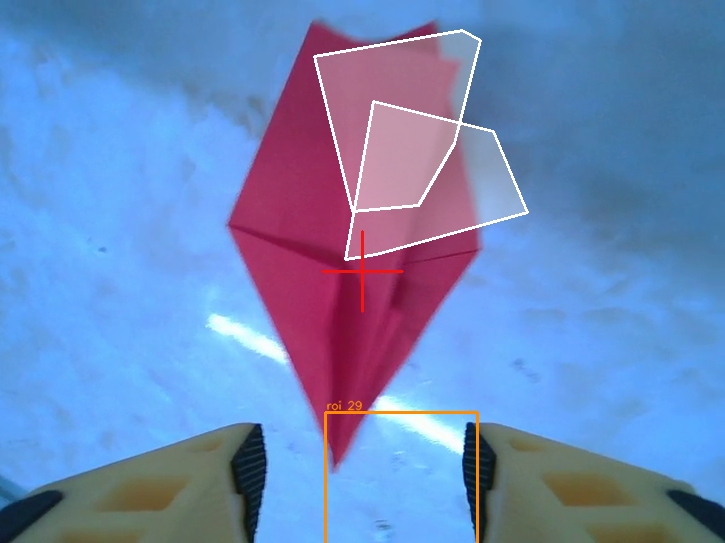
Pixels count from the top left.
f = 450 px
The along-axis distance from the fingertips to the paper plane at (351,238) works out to 12.4 centimeters.
